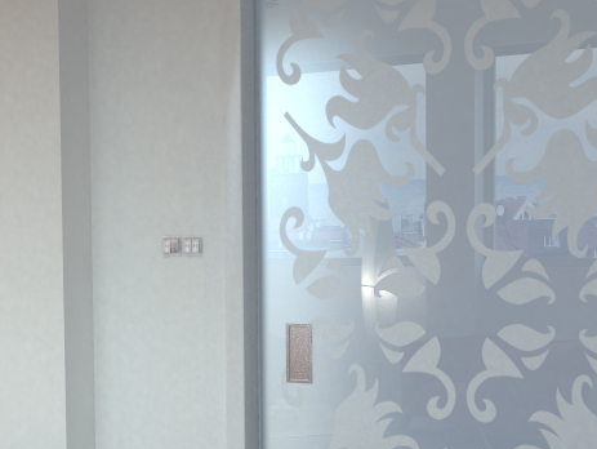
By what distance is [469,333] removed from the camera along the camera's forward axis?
3972mm

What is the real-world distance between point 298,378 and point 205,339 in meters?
0.38

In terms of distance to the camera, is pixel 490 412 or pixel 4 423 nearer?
pixel 490 412

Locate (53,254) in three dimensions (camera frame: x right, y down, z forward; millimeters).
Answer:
(-939, 114, 4324)

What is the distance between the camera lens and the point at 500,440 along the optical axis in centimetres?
393

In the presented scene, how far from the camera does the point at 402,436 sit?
13.3ft

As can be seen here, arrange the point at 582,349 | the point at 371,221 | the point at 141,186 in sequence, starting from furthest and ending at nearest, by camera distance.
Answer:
the point at 141,186, the point at 371,221, the point at 582,349

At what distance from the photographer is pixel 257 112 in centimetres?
432

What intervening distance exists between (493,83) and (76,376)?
1.89m

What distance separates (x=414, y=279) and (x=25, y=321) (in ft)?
4.97

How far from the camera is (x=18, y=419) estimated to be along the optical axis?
440 centimetres

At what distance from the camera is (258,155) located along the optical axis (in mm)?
4322

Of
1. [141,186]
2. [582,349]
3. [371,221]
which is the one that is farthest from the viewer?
[141,186]

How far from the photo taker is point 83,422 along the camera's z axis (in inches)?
174

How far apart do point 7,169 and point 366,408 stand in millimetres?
1663

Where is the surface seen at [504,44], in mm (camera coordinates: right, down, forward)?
(671, -589, 3927)

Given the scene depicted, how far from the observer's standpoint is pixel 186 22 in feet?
14.1

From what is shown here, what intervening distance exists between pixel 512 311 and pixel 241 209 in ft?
3.34

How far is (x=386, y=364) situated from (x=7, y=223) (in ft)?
5.15

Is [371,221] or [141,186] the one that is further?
[141,186]

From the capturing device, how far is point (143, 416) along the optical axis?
440cm

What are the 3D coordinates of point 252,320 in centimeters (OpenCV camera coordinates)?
(-17, 36, 426)

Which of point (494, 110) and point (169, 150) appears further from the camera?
point (169, 150)
